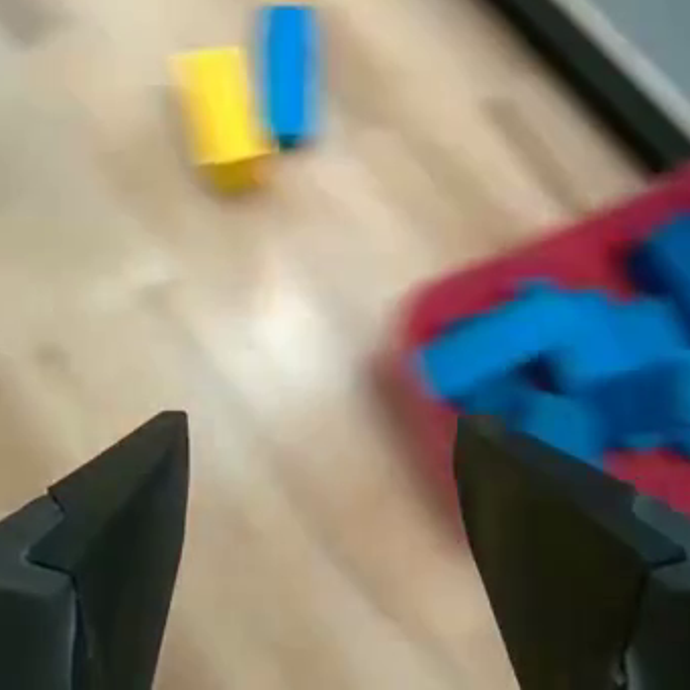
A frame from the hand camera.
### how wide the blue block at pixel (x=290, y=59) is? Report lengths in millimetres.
29 mm.

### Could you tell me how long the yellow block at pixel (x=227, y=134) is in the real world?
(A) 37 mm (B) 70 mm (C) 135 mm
(B) 70 mm

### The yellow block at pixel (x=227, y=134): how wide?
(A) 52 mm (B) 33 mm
(B) 33 mm

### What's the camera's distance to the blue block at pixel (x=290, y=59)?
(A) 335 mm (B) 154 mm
(A) 335 mm

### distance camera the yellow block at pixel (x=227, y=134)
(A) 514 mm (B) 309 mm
(B) 309 mm

